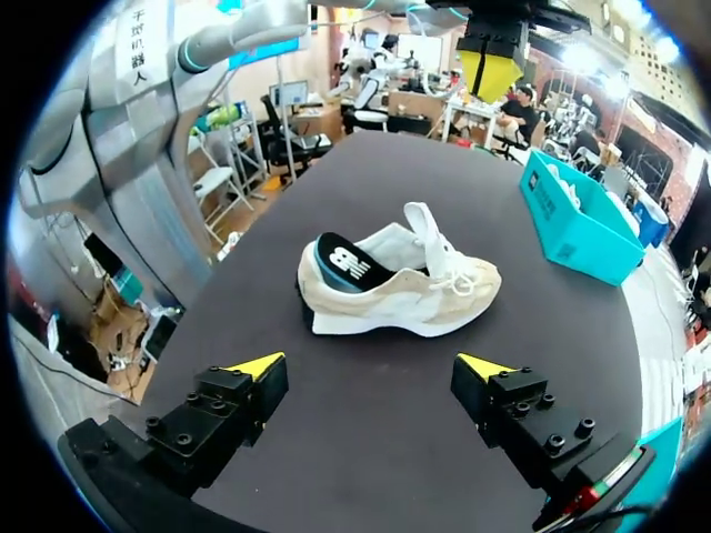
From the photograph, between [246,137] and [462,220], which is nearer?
[462,220]

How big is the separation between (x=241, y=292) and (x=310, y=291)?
0.570 feet

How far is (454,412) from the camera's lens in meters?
0.244

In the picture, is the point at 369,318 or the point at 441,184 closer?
the point at 369,318

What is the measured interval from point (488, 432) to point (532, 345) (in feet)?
1.038

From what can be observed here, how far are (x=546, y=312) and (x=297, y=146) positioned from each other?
5.893ft

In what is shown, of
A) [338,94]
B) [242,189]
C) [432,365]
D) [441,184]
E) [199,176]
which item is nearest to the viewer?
[432,365]

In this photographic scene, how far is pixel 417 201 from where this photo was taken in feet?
1.697

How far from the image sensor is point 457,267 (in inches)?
10.62

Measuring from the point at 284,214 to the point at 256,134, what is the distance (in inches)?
74.89

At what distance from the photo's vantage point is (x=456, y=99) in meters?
1.882

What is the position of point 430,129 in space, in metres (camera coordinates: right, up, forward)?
(0.644, 1.556, 2.132)

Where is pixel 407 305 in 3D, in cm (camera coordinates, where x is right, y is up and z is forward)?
(4.1, -3.7, 26.4)

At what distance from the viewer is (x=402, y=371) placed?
0.282m

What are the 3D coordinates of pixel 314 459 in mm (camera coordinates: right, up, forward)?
(-66, -219, 206)

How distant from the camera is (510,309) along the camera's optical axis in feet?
1.114

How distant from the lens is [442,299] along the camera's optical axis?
0.881ft

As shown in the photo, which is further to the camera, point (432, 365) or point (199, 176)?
point (199, 176)

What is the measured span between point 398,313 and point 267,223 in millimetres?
352

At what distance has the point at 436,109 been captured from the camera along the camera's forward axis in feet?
6.696

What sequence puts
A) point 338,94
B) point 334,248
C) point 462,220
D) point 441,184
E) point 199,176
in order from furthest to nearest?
point 338,94 > point 199,176 > point 441,184 > point 462,220 > point 334,248

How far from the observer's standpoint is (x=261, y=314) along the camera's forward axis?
0.326m

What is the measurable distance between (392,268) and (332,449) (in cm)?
25.3
